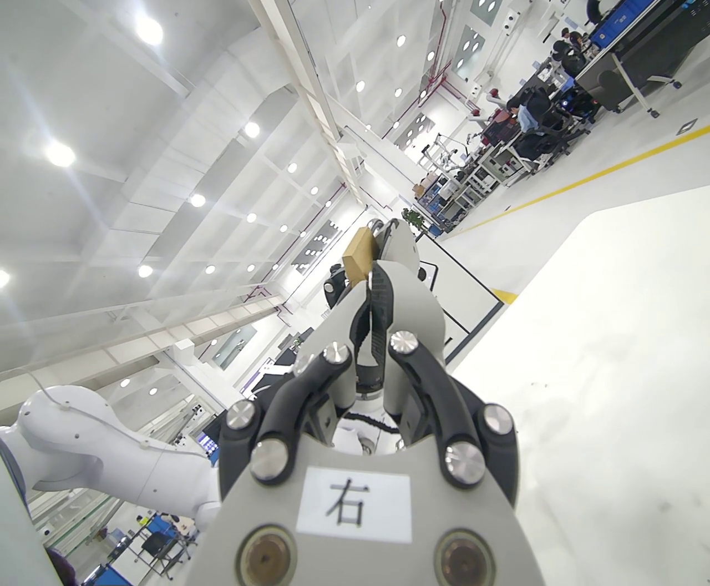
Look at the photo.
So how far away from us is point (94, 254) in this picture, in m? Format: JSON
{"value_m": 3.462}

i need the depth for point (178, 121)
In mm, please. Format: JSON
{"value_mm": 3226}

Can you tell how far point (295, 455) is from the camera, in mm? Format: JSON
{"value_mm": 69}

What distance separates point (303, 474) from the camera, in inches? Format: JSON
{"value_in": 2.6}

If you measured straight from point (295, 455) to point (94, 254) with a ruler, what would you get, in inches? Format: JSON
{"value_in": 194.1}

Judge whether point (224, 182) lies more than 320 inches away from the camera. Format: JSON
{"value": false}

